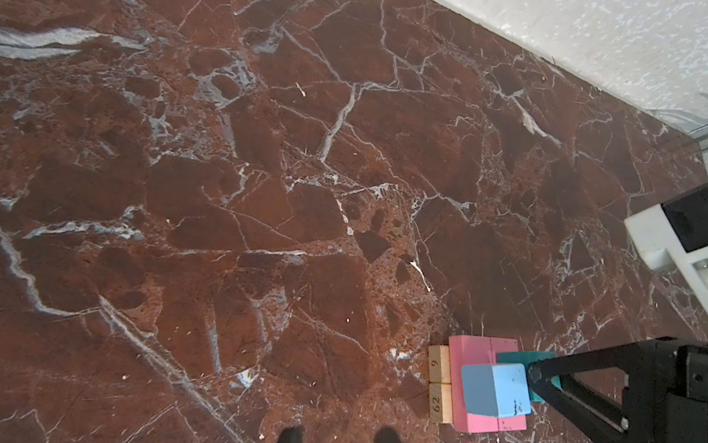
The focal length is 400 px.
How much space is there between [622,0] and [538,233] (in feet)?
0.982

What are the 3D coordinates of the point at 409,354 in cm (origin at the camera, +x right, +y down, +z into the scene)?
(4.2, 9.3, 30.4)

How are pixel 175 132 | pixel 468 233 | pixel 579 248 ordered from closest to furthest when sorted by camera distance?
pixel 175 132, pixel 468 233, pixel 579 248

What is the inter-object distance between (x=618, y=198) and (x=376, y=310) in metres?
0.392

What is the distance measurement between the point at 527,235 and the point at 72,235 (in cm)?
37.8

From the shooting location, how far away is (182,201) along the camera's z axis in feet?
0.830

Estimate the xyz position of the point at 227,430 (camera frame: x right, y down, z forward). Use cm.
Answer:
(-7.3, 11.2, 23.1)

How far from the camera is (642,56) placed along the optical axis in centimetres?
57.2

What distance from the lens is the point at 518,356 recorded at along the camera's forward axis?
0.288 m

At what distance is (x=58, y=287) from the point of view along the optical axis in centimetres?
21.0

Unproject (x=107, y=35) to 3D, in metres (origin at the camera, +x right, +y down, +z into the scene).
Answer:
(-0.159, -0.112, 0.258)

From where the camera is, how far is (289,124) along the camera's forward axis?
0.307 m

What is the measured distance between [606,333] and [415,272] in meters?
0.247

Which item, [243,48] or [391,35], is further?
[391,35]

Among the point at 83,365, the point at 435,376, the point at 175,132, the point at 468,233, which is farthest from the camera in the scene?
the point at 468,233

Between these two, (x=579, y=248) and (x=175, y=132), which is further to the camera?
(x=579, y=248)

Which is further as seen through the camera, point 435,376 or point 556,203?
point 556,203

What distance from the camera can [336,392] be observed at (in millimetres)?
268

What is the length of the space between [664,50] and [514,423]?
54.1cm

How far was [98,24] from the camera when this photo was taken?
0.257 m

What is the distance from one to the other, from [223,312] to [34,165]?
0.422 ft

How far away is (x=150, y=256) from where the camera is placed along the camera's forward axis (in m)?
0.235

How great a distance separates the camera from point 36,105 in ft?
0.747
